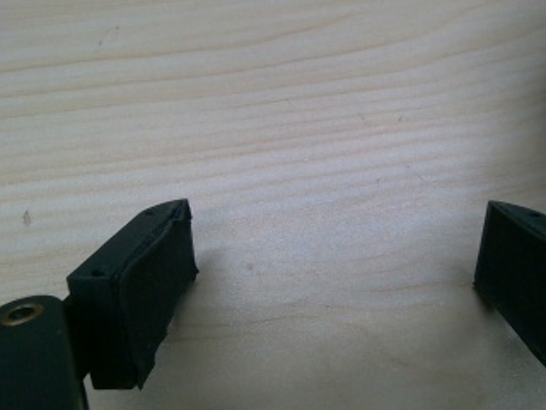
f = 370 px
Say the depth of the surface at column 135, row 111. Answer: 13.6 centimeters
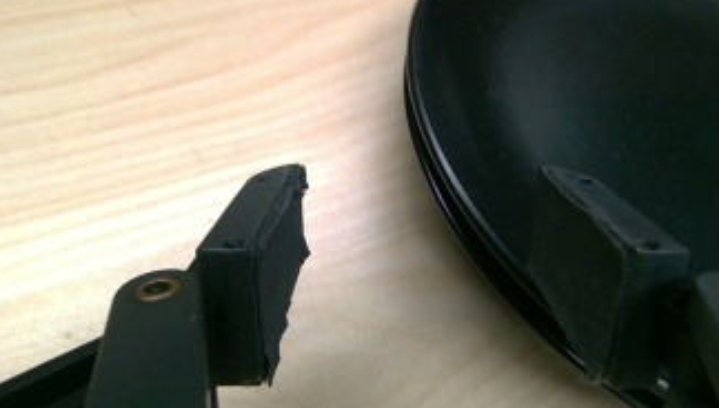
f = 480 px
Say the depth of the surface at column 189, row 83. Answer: 18.0 centimeters
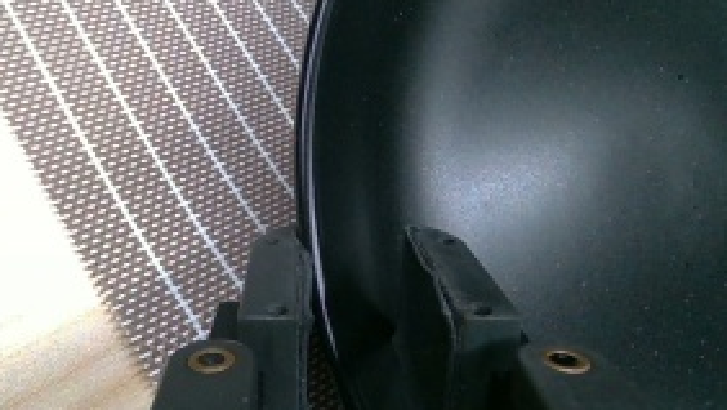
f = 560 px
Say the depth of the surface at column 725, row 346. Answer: 16.0 centimeters
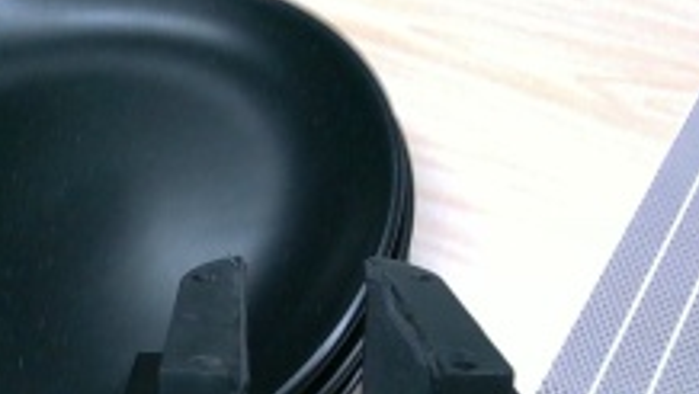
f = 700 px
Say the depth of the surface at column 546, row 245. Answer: 23.5 centimeters
